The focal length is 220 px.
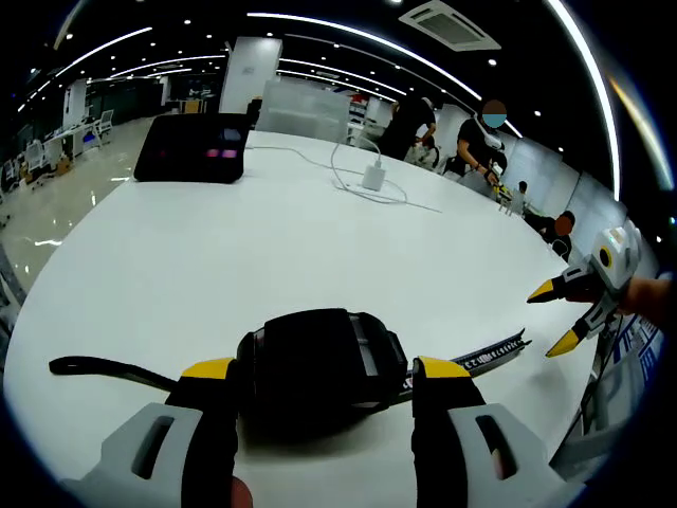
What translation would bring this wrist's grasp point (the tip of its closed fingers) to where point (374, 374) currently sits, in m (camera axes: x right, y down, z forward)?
(0.013, -0.014, -0.040)

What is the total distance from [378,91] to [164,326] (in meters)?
6.680

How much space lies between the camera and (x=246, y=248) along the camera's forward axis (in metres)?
0.236

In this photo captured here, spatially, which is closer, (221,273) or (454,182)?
(221,273)

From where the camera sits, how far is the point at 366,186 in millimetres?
489

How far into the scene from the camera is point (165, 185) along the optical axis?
305 millimetres

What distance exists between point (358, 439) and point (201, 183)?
0.420 m

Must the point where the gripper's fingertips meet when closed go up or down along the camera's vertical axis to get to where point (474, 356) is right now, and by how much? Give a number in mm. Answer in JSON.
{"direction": "down", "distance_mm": 44}

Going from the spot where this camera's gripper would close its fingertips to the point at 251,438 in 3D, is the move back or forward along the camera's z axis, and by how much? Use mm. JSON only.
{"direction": "back", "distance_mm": 19}

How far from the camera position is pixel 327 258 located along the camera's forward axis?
0.848 feet

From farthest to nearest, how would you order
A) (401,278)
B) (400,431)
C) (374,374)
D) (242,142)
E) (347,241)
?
(242,142) > (347,241) > (401,278) > (400,431) > (374,374)

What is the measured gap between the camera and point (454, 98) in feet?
12.910

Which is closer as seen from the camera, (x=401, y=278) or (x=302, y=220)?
(x=401, y=278)

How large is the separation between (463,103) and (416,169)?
5.304m

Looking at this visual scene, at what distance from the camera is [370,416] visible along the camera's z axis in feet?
0.419

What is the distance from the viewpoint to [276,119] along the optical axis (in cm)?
87.0

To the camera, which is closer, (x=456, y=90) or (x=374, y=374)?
(x=374, y=374)

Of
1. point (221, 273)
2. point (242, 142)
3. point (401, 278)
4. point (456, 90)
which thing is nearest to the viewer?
point (221, 273)

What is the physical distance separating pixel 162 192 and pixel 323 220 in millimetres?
282

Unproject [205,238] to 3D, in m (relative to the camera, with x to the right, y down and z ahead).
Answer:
(-0.146, -0.021, 0.230)

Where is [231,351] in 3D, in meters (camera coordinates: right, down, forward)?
(-0.074, 0.069, 0.142)

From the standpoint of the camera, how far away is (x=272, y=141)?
0.700m

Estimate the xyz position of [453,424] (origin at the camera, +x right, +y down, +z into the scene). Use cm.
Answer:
(3.8, 5.3, 4.8)

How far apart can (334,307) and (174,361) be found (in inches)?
5.80

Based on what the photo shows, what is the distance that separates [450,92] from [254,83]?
4.493 metres

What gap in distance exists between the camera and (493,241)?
506 mm

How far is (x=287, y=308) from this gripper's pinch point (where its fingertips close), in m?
0.086
